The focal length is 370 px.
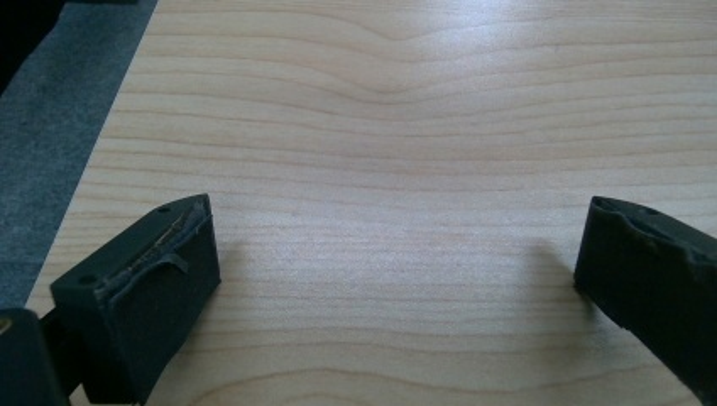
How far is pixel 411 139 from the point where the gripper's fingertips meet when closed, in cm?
2.3

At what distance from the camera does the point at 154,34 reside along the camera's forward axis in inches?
5.28

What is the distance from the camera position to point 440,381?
0.086 m

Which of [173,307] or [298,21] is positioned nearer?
[173,307]

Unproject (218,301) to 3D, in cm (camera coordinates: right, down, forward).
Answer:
(-3.6, 2.6, 9.5)

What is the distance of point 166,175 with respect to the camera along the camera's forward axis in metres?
0.110

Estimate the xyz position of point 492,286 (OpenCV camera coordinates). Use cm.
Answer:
(3.5, 2.2, 9.5)

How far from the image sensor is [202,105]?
0.395 feet

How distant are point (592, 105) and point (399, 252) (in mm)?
81

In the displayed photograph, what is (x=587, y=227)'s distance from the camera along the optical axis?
0.077 m

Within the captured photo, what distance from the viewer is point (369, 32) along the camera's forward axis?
0.132 metres

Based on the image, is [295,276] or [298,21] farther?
[298,21]

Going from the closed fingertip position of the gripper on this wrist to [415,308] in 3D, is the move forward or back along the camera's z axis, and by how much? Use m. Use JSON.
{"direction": "back", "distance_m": 0.019}

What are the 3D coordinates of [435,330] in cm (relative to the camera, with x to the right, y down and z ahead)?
(1.9, 3.2, 9.1)

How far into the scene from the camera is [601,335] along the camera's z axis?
0.090 m

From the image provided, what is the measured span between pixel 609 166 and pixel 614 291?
5.3cm

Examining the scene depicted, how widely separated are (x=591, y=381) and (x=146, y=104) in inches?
5.91

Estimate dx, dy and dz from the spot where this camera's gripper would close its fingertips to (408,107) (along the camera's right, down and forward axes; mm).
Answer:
(6, -33, 7)

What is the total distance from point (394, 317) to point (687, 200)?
0.297ft

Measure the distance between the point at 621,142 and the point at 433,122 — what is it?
0.190ft

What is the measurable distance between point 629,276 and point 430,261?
0.044 m

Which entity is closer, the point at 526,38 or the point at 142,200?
the point at 142,200

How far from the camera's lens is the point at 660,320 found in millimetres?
63

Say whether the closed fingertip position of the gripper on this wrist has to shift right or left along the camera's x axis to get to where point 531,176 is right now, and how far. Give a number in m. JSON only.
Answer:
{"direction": "right", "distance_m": 0.041}

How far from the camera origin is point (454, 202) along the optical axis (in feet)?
0.343

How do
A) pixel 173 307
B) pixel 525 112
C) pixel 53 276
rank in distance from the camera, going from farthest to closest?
pixel 525 112 > pixel 53 276 > pixel 173 307

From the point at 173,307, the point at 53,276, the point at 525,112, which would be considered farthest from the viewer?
the point at 525,112
